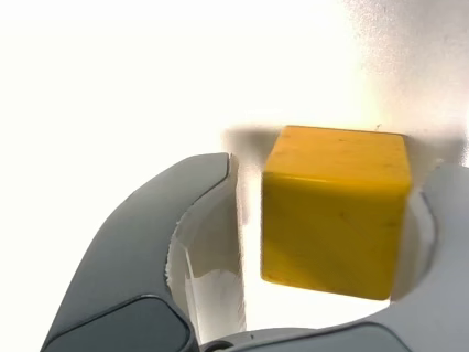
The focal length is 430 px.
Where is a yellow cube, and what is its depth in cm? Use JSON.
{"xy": [337, 184], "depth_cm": 11.0}
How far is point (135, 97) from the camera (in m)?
0.159
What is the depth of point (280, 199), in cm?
11.6
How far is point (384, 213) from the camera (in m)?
0.109
